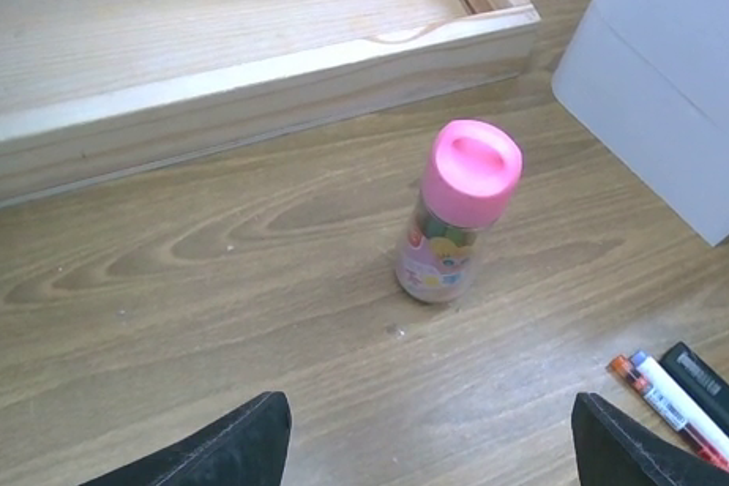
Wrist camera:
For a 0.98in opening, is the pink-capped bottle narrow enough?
Nope

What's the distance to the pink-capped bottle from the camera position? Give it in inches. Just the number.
10.7

